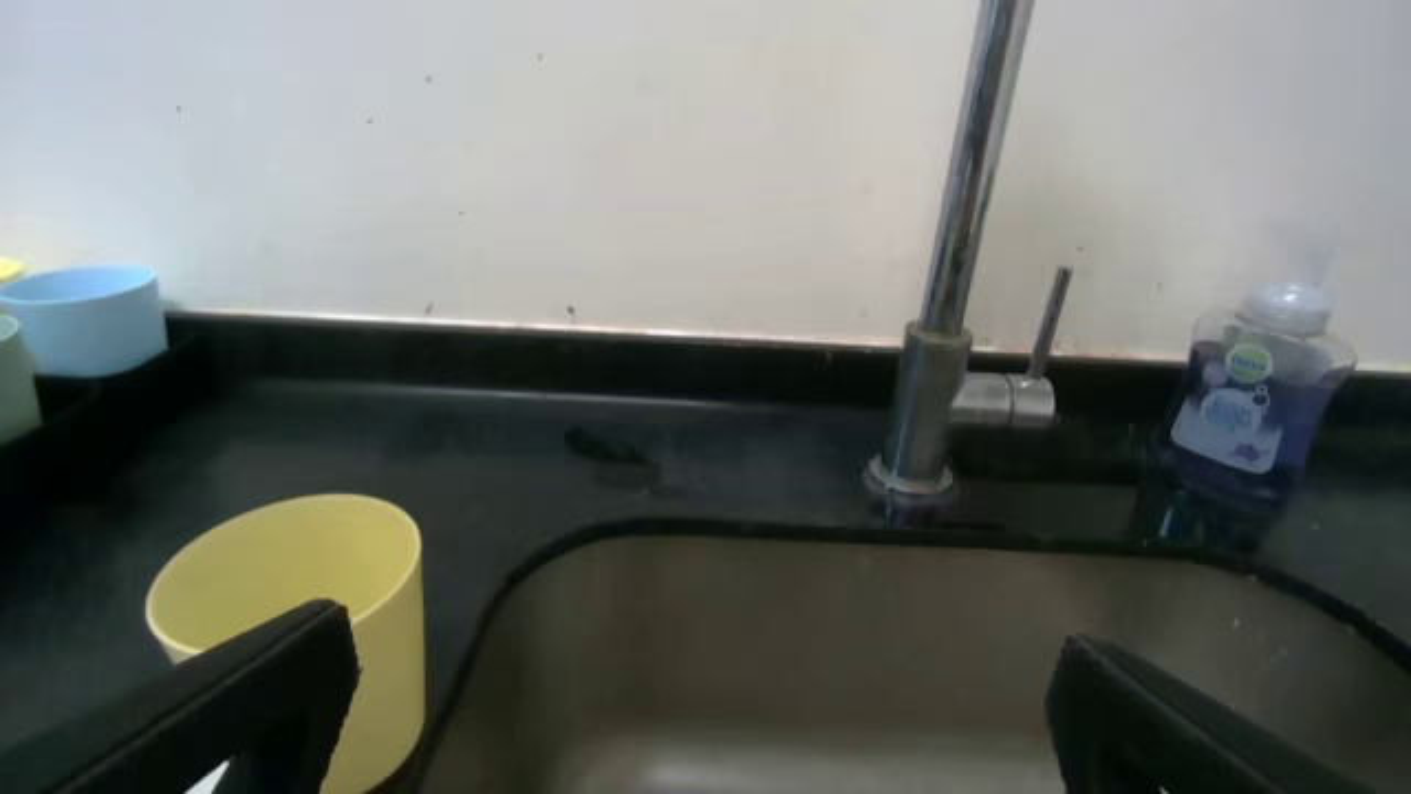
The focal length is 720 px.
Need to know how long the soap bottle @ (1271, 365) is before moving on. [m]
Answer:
Probably 0.143 meters.
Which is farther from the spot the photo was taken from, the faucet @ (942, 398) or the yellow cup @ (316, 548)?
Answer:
The faucet lies farther out.
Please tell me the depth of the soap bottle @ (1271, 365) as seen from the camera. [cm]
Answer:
Close to 43.0 centimeters.
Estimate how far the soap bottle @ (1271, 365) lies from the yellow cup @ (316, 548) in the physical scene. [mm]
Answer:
They're about 517 millimeters apart.
